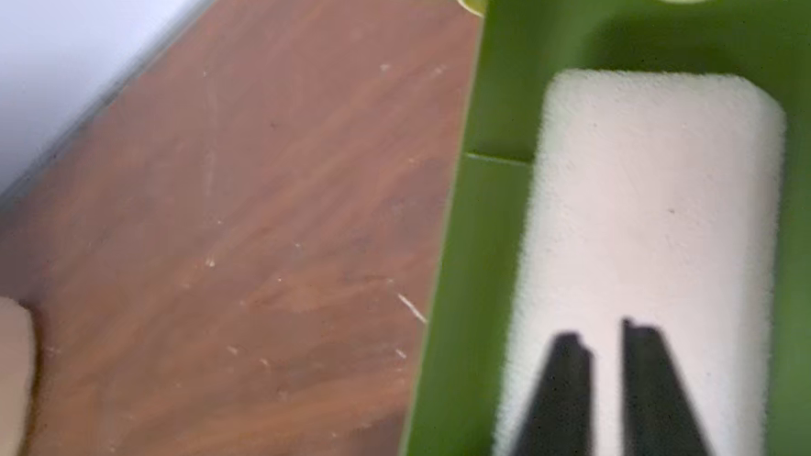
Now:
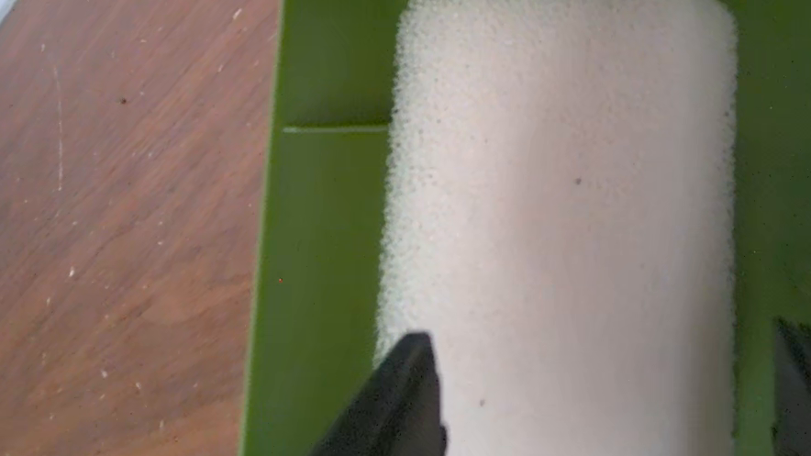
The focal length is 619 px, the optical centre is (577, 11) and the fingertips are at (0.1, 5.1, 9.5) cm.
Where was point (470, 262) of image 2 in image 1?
[587, 262]
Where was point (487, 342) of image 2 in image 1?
[598, 319]
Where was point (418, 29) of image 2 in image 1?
[561, 96]
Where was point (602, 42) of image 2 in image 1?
[695, 118]
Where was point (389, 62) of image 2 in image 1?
[536, 117]
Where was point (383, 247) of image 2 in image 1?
[522, 248]
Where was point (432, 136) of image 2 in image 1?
[565, 171]
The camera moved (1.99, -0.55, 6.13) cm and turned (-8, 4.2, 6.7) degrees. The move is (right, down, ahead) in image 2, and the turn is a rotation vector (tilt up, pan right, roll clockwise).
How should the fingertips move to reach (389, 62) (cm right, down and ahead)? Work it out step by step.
Same point in image 1: (536, 117)
Lens distortion: small
Without the rotation = (536, 117) rotated by (8, -4.2, -6.7) degrees = (499, 37)
Disparity in x = 499 − 389 = 110 px
Pixels from centre = 499 − 577 = -78 px
Depth = (focal length × move right − pixels from centre × move ahead) / disparity = (619 × 1.99 − (-78) × 6.13) / 110 = (1231.81 − (-478.14)) / 110 = 1709.95 / 110 = 15.5 cm
Right of the camera = (x − centre x) × depth / focal length = (389 − 577) × 15.5 / 619 = -4.7 cm
Down from the camera = (y − centre y) × depth / focal length = (62 − 11) × 15.5 / 619 = 1.3 cm
Offset = (right, down, depth) − fingertips = (-4.7, 1.3, 15.5) − (0.1, 5.1, 9.5) = (-4.8, -3.8, 6.0) cm
Between the fingers? no
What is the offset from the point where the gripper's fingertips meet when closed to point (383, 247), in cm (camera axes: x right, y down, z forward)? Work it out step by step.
Same point in image 1: (522, 248)
Lens distortion: small
Without the rotation = (522, 248) rotated by (8, -4.2, -6.7) degrees = (501, 162)
Disparity in x = 501 − 383 = 118 px
Pixels from centre = 501 − 577 = -76 px
Depth = (focal length × move right − pixels from centre × move ahead) / disparity = (619 × 1.99 − (-76) × 6.13) / 118 = (1231.81 − (-465.88)) / 118 = 1697.69 / 118 = 14.4 cm
Right of the camera ≈ -4.5 cm
Down from the camera ≈ 5.1 cm
Offset = (right, down, depth) − fingertips = (-4.5, 5.1, 14.4) − (0.1, 5.1, 9.5) = (-4.6, 0.0, 4.9) cm
Between the fingers? no
